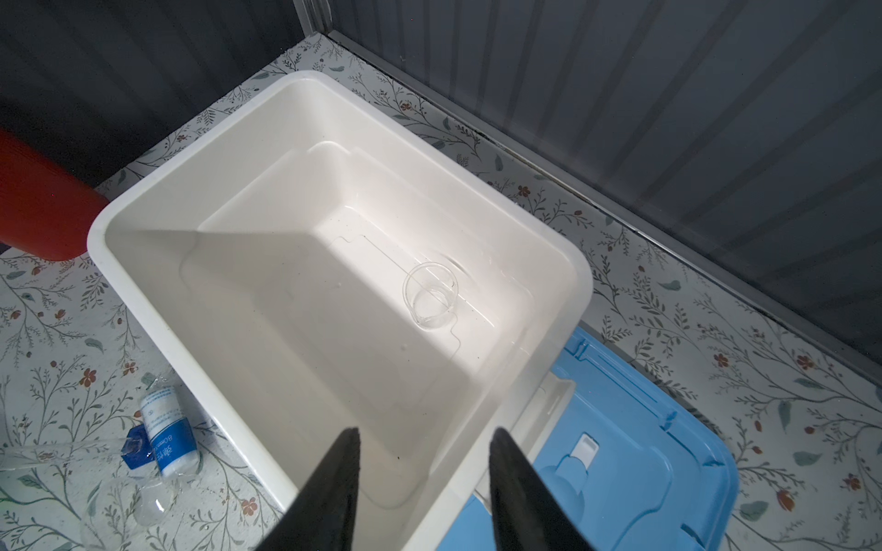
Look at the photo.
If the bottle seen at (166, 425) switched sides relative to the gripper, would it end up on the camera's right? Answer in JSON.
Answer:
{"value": "yes"}
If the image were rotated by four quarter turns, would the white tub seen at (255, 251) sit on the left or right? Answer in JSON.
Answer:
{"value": "left"}
